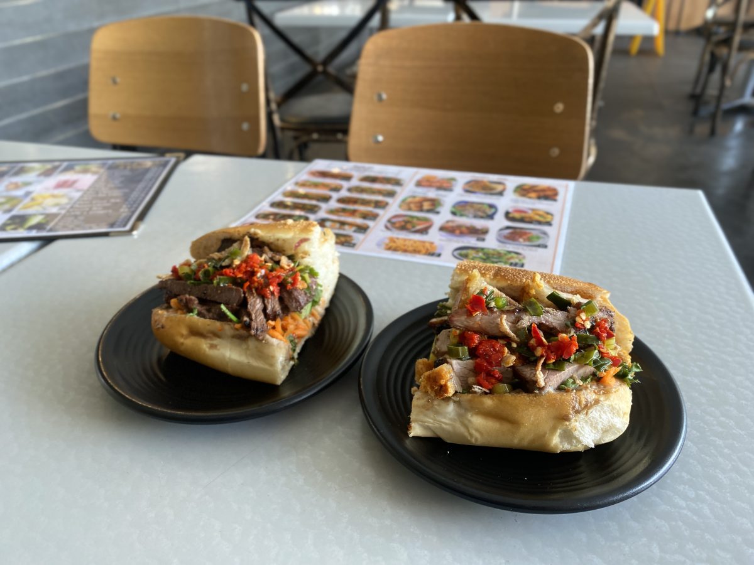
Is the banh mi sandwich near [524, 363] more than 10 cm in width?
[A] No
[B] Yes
[B] Yes
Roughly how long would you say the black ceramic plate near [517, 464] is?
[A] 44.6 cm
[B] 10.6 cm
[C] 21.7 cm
[C] 21.7 cm
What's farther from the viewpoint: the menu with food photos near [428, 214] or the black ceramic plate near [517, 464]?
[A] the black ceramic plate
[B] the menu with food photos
[B] the menu with food photos
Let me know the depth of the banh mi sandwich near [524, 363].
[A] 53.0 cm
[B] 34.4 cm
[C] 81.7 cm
[A] 53.0 cm
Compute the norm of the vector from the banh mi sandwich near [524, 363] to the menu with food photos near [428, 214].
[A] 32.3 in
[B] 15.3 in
[B] 15.3 in
